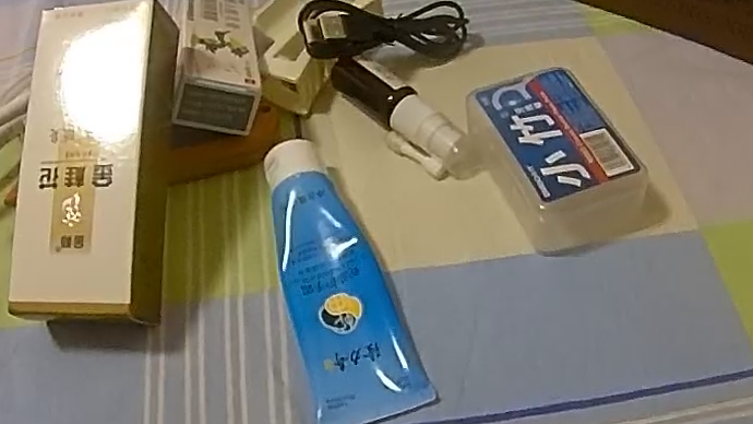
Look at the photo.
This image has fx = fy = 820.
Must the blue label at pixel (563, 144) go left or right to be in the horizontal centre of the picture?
left

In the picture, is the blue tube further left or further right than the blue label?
left

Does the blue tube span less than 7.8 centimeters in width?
yes

